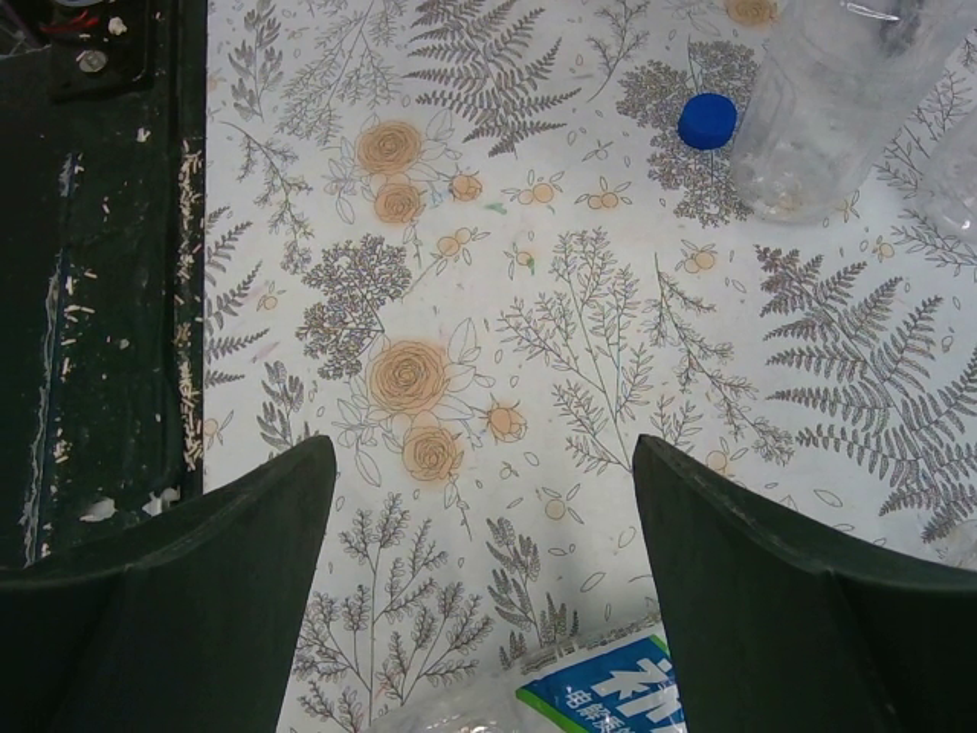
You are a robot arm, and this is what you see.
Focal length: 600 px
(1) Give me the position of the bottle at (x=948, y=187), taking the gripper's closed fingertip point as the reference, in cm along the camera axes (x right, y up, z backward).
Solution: 23.6, 11.4, -15.3
